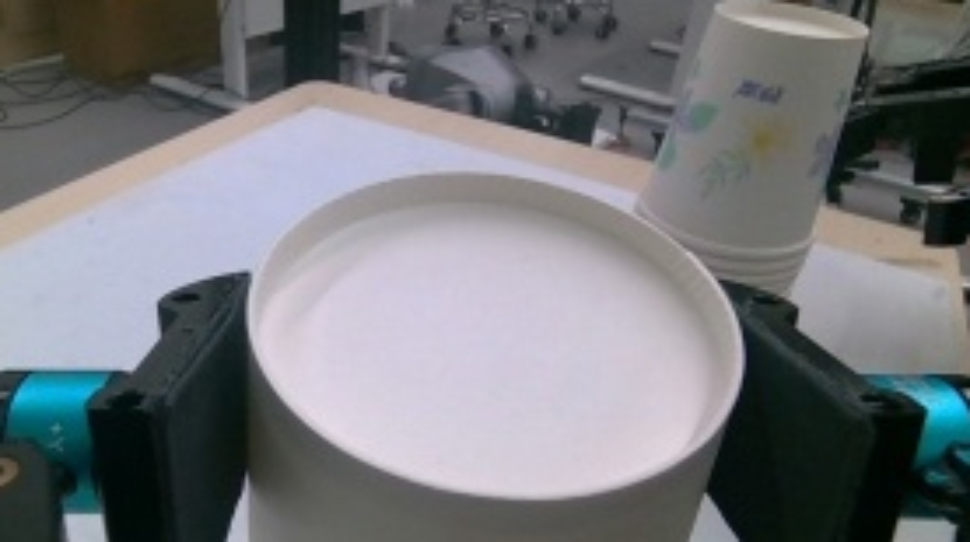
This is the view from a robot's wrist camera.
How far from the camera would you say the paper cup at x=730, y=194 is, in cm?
In this image, the depth of the paper cup at x=730, y=194 is roughly 28 centimeters.
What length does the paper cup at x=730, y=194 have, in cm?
Measured end to end, the paper cup at x=730, y=194 is approximately 10 centimeters.
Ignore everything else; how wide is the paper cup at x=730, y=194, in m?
The width of the paper cup at x=730, y=194 is 0.06 meters.
